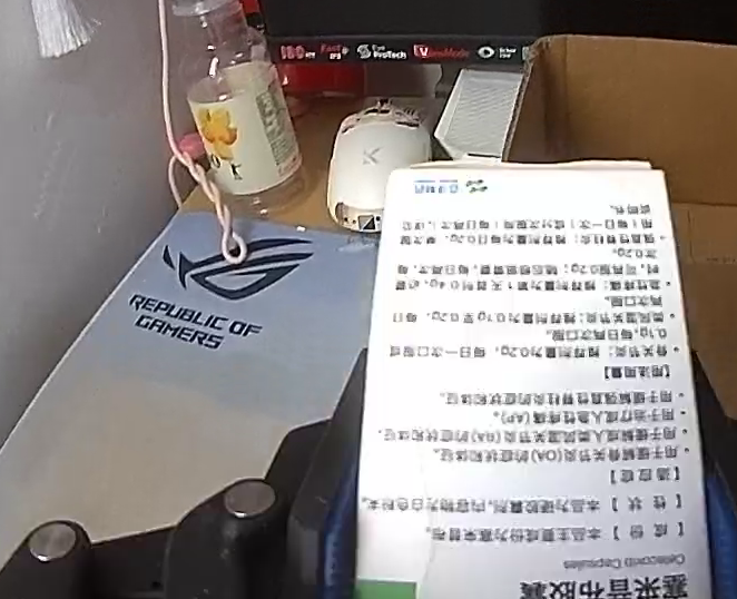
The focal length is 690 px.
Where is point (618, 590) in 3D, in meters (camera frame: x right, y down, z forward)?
(0.029, 0.037, 0.076)

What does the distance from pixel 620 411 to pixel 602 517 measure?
14 mm

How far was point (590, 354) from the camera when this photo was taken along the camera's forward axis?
0.09 metres

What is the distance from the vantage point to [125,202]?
441mm

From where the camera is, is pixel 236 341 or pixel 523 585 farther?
pixel 236 341

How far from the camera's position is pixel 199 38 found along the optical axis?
1.171ft

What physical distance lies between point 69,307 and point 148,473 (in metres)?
0.15

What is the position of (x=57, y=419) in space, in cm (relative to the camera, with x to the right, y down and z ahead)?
(-16.4, 6.6, 33.0)

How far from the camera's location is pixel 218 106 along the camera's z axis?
368 mm

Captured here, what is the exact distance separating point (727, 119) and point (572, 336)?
0.27 metres

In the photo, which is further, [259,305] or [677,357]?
[259,305]

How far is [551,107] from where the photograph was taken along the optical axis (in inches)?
12.65

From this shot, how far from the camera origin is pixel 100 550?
0.08 m

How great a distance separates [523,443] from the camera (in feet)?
0.28

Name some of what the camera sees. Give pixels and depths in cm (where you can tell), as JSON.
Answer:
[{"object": "white mouse", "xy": [374, 157]}, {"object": "bottle", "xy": [229, 109], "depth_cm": 37.0}]

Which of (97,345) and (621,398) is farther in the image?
(97,345)

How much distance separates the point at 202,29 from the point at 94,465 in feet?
0.76

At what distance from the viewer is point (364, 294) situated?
35.7 centimetres
